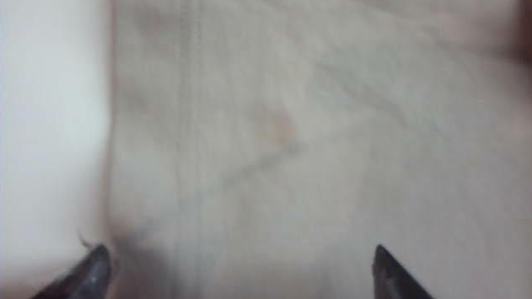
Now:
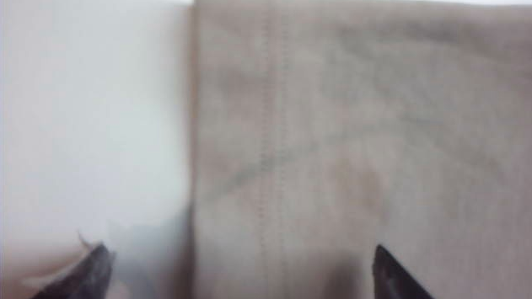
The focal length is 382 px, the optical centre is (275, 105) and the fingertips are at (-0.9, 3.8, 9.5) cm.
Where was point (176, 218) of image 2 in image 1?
[94, 153]
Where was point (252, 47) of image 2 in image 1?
out of view
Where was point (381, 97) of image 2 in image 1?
[293, 44]
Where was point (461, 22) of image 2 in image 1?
out of view
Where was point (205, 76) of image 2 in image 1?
[122, 13]
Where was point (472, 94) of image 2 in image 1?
[377, 46]
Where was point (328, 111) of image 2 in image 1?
[243, 55]
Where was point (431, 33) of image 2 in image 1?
out of view
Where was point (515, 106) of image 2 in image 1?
[417, 59]
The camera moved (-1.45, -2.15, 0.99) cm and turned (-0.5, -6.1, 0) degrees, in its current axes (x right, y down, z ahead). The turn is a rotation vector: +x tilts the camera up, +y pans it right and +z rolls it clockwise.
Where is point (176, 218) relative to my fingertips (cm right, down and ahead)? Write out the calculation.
Match in image 1: (94, 153)
Lens distortion: small
Without the rotation = (94, 153) rotated by (0.5, 6.1, 0) degrees = (142, 148)
Parallax in y = 148 - 218 = -70 px
Pixels from centre = 148 - 105 = 43 px
Depth = (focal length * move down - pixels from centre * move ahead) / parallax = (382 * (-2.15) - 43 * 0.99) / (-70) = (-821.3 - 42.57) / (-70) = -863.87 / (-70) = 12.3 cm
Right of the camera = (x - centre x) * depth / focal length = (176 - 275) * 12.3 / 382 = -3.2 cm
Down from the camera = (y - centre y) * depth / focal length = (218 - 105) * 12.3 / 382 = 3.6 cm
Offset = (right, down, depth) - fingertips = (-3.2, 3.6, 12.3) - (-0.9, 3.8, 9.5) = (-2.3, -0.2, 2.8) cm
Between the fingers? no
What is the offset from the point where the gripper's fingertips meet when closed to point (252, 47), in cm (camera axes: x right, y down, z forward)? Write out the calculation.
Match in image 1: out of view, so can't triangulate
Depth ≈ 12.6 cm
Right of the camera = (x - centre x) * depth / focal length = (252 - 275) * 12.6 / 382 = -0.8 cm
Down from the camera = (y - centre y) * depth / focal length = (47 - 105) * 12.6 / 382 = -1.9 cm
Offset = (right, down, depth) - fingertips = (-0.8, -1.9, 12.6) - (-0.9, 3.8, 9.5) = (0.1, -5.7, 3.1) cm
Between the fingers? no
